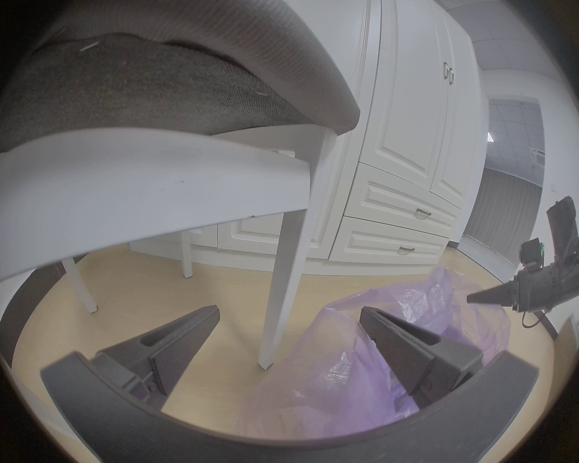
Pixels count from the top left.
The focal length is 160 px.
* **camera-to-spot at (343, 278) distance (m):** 0.622
* **depth margin the spot at (385, 128) over the spot at (318, 194) (m):** 0.261
* **direct distance the spot at (343, 278)–the spot at (348, 250) (m):** 0.136
